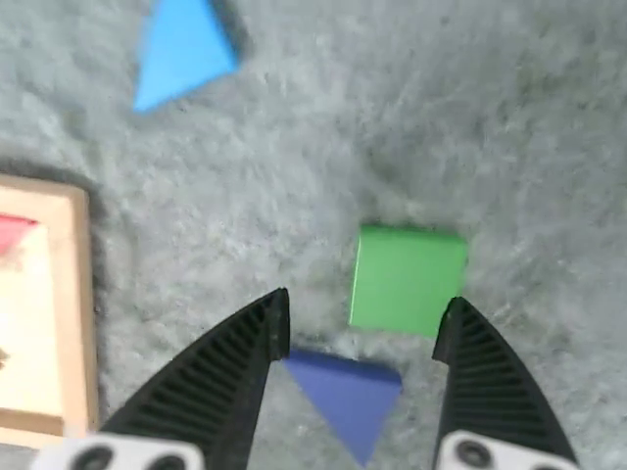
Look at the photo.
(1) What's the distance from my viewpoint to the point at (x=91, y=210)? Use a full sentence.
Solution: The point at (x=91, y=210) has a depth from the camera of 15.4 centimeters.
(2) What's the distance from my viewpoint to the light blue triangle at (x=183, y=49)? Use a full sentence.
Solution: The light blue triangle at (x=183, y=49) has a depth from the camera of 12.2 centimeters.
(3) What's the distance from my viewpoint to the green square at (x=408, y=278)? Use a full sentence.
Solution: The green square at (x=408, y=278) has a depth from the camera of 15.1 centimeters.
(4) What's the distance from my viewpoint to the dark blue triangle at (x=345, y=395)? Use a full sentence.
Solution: The dark blue triangle at (x=345, y=395) has a depth from the camera of 17.7 centimeters.
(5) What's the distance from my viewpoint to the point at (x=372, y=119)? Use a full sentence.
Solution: The point at (x=372, y=119) has a depth from the camera of 13.7 centimeters.
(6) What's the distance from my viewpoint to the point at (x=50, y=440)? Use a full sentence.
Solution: The point at (x=50, y=440) has a depth from the camera of 19.0 centimeters.
